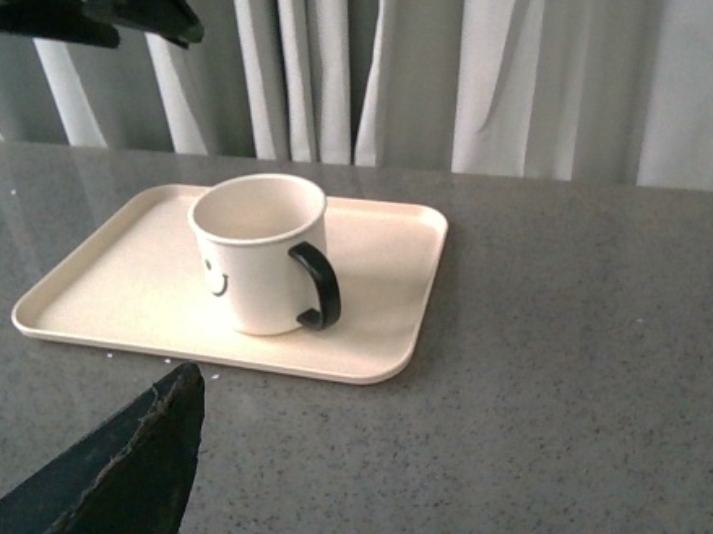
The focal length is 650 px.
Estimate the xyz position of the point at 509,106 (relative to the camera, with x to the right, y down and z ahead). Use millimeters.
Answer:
(148, -156, 610)

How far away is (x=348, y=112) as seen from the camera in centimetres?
67.5

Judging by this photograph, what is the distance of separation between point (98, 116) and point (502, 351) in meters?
0.56

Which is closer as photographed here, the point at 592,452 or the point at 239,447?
the point at 592,452

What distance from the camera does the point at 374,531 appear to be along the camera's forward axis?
34.6cm

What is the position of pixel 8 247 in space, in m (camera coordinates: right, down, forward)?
(-0.309, -0.018, 0.606)

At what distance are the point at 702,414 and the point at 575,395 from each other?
7.9 centimetres

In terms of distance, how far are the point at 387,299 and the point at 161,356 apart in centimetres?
16.8

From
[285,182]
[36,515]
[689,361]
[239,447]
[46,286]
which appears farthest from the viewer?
[46,286]

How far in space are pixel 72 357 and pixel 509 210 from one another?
389 mm

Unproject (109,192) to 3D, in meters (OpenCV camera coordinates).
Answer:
(-0.252, -0.077, 0.686)

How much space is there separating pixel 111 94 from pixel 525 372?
583mm

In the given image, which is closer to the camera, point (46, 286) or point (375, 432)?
point (375, 432)

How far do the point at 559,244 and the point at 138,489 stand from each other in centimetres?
52.0

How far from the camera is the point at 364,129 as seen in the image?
0.68m

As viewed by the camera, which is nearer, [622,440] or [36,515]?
[36,515]

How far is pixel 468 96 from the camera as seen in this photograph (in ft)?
2.03

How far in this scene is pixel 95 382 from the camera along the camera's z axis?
0.46m

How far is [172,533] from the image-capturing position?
9.3cm

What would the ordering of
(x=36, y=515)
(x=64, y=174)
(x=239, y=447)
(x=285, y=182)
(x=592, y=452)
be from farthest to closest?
(x=64, y=174), (x=285, y=182), (x=239, y=447), (x=592, y=452), (x=36, y=515)

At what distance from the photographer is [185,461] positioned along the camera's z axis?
0.10 m

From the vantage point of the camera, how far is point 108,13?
0.34 m

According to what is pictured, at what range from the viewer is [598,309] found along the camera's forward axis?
0.48 m
